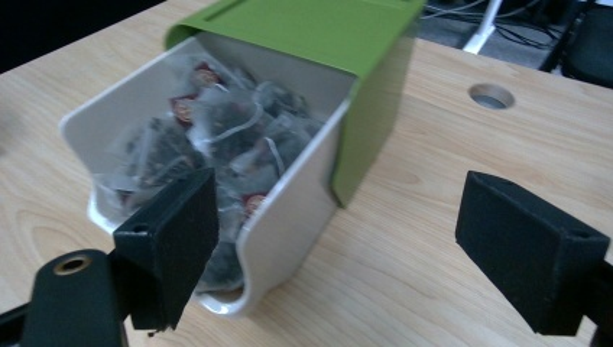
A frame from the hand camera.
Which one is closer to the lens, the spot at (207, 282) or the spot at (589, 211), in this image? That would be the spot at (207, 282).
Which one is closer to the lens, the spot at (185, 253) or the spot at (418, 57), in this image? That would be the spot at (185, 253).
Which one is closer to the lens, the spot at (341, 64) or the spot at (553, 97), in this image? That would be the spot at (341, 64).
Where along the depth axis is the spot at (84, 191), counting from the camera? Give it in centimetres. Depth: 28.6 cm.
